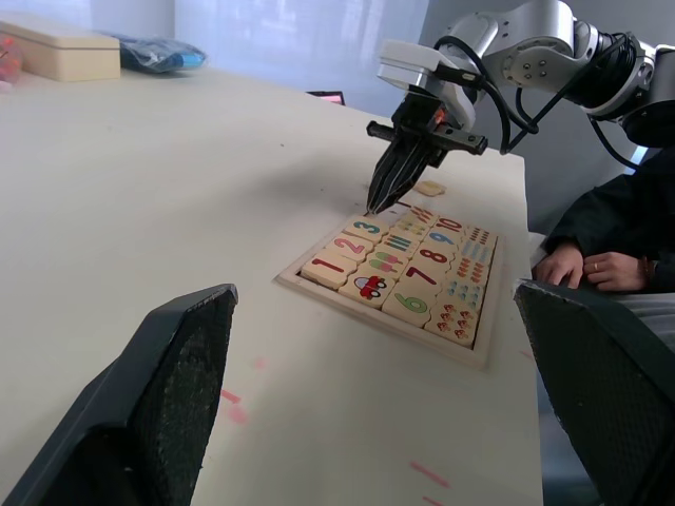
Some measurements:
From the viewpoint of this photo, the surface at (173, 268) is 24.1 cm away.
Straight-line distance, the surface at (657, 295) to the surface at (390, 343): 84.1 cm.
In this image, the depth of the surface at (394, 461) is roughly 16.4 cm.
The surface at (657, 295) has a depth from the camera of 81.0 cm.
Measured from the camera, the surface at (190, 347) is 7.3 cm away.
